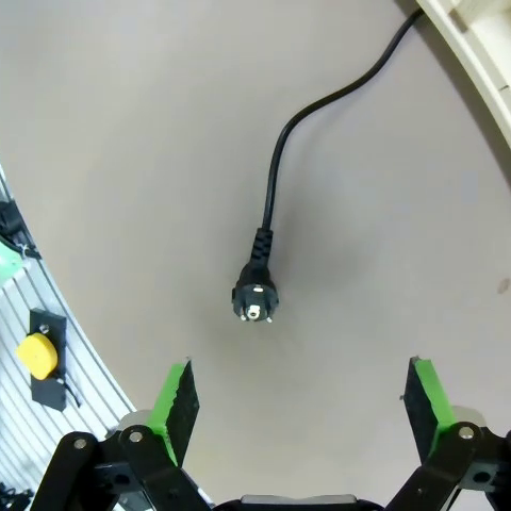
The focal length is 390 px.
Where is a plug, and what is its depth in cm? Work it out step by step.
Location: (253, 293)
Opposite edges: (255, 238), (255, 320)
Apparent size = 320 - 238 = 82 px
Physical size ~ 6.2 cm
Depth = focal length * physical size / apparent size = 390 * 6.2 / 82 = 29.5 cm
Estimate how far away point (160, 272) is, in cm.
31.6
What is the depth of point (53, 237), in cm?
31.2
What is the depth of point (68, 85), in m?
0.294
